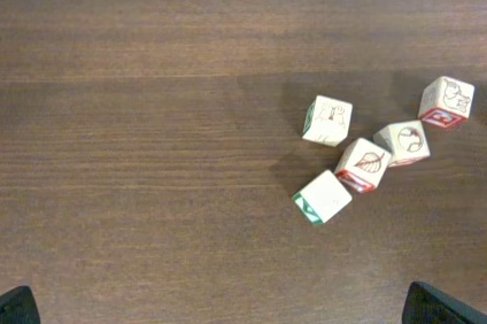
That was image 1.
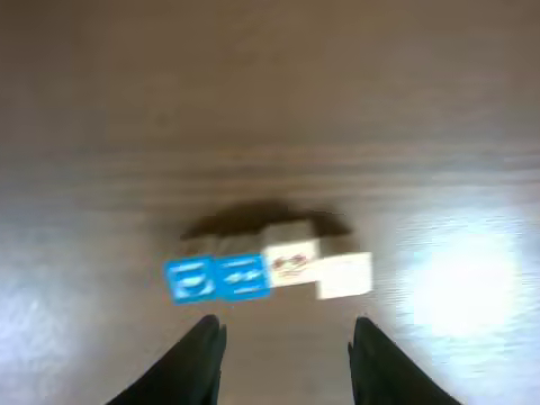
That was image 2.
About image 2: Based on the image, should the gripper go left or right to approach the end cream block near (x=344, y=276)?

right

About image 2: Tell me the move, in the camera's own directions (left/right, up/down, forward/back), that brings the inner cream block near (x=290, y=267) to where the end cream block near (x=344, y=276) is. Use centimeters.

3.3 right, 0.6 down and 0.4 forward

